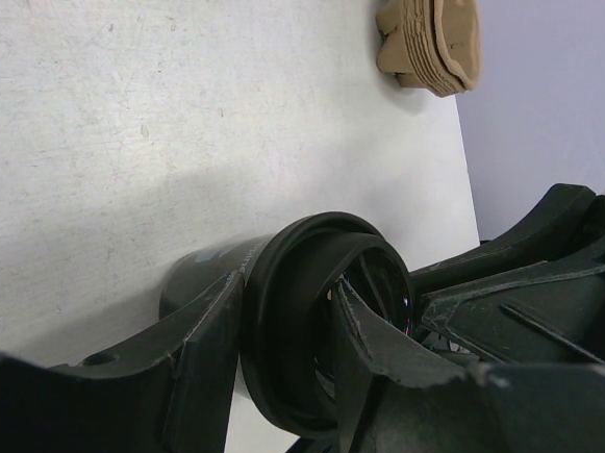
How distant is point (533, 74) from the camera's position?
0.539 m

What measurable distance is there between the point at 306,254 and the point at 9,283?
0.120 meters

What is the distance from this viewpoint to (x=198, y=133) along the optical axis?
0.235 m

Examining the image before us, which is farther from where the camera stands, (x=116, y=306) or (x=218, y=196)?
(x=218, y=196)

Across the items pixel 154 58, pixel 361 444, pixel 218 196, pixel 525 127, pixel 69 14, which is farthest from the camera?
pixel 525 127

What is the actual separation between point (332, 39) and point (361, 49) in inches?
1.76

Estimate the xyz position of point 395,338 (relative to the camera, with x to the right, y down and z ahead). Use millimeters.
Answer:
(20, 24, 88)

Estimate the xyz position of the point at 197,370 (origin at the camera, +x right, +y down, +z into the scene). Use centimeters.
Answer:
(-2.2, 3.0, 8.6)

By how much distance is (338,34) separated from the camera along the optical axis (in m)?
0.350

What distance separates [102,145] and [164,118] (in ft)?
0.126

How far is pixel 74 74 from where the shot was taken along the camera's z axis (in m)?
0.185

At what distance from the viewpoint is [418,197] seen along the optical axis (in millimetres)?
443

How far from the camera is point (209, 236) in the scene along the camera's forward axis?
0.773ft

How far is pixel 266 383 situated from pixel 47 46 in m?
0.170

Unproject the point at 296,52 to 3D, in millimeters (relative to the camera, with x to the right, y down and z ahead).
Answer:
(-5, -128, 305)

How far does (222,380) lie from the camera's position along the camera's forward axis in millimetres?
111

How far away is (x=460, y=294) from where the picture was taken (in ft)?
0.566

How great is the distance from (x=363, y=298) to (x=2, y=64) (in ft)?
0.571

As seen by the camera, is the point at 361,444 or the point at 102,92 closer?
the point at 361,444

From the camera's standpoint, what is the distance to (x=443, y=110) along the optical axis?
20.15 inches

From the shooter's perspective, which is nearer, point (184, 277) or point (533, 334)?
point (533, 334)

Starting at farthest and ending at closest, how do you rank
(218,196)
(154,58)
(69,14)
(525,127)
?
(525,127)
(218,196)
(154,58)
(69,14)

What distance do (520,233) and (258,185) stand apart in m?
0.155
